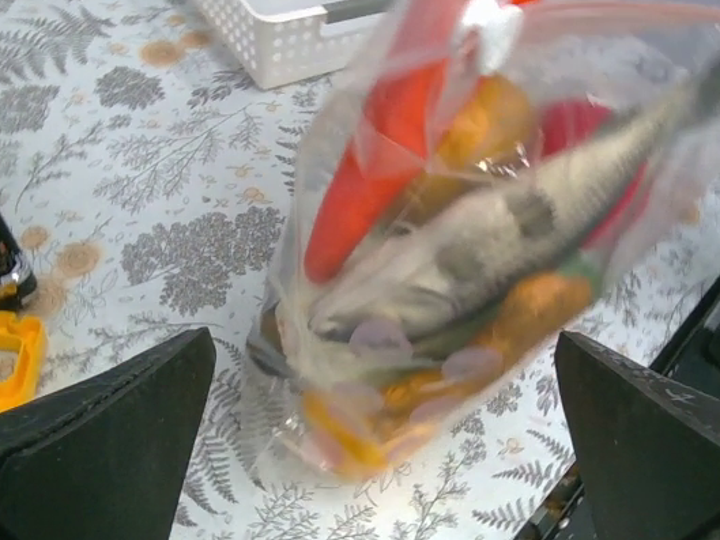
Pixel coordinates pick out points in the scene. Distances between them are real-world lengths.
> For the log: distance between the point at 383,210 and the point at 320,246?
3 cm
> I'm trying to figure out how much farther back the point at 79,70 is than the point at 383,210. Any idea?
34 cm
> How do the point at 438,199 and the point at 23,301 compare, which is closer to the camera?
the point at 438,199
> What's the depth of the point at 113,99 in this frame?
54 cm
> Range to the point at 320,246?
23 cm
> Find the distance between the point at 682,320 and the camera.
48 cm
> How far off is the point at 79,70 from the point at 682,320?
58 cm
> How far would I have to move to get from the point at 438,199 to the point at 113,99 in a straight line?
43 cm
